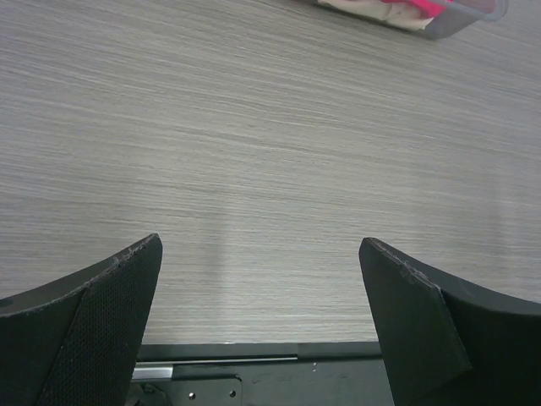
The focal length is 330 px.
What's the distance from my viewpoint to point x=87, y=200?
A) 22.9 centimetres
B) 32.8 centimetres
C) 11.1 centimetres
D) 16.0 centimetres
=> B
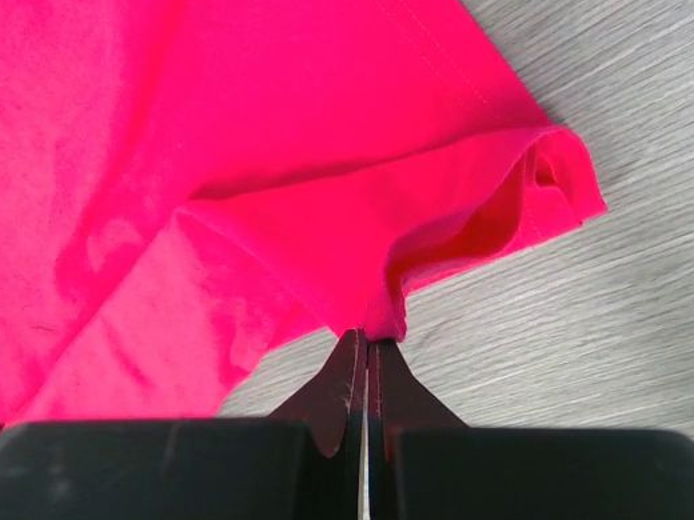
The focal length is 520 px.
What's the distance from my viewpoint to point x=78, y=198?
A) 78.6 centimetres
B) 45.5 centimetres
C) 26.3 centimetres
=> C
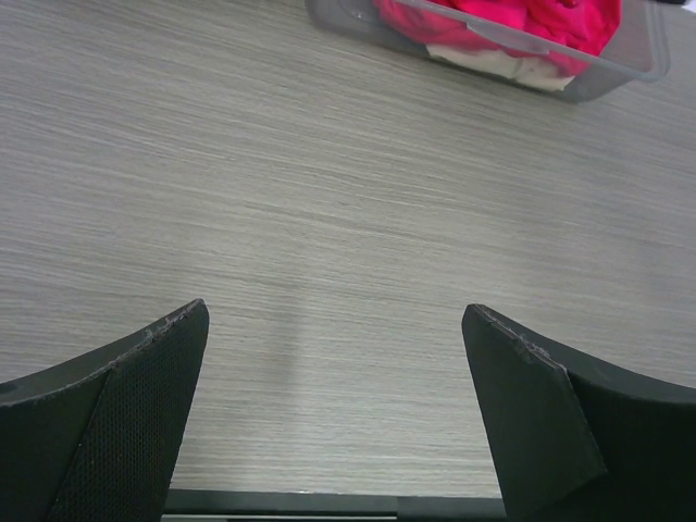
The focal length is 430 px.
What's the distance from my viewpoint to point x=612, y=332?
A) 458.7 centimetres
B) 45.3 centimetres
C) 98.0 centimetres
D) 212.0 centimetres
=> B
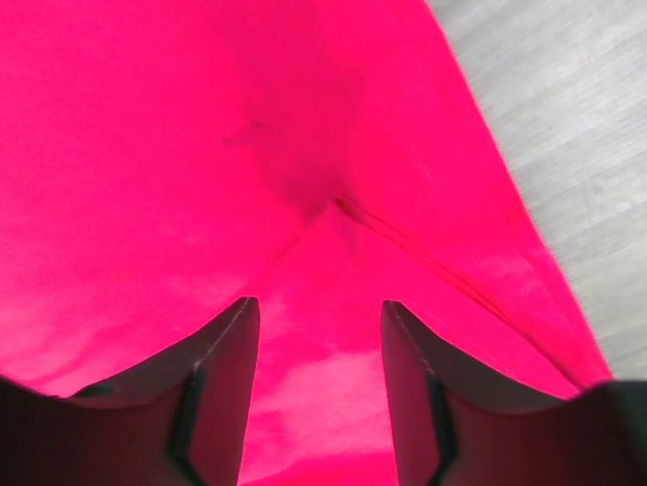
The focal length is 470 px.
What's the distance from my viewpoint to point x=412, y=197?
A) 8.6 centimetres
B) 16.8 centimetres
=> B
